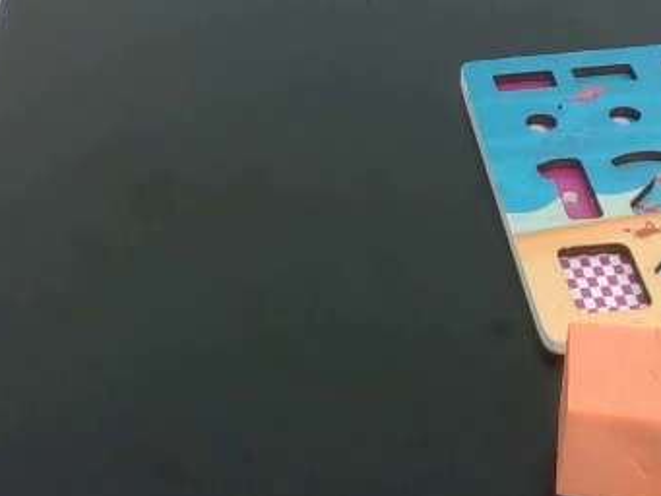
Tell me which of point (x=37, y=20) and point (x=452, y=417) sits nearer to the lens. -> Point (x=452, y=417)
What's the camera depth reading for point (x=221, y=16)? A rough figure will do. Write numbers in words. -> Twenty-three inches
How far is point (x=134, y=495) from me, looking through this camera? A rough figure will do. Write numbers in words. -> Fourteen inches
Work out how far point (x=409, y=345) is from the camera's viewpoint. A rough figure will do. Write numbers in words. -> Sixteen inches
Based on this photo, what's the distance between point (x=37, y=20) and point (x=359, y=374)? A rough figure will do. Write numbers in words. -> Twelve inches
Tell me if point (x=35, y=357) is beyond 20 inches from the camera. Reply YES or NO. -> NO
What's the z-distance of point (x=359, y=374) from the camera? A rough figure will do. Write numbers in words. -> Fifteen inches
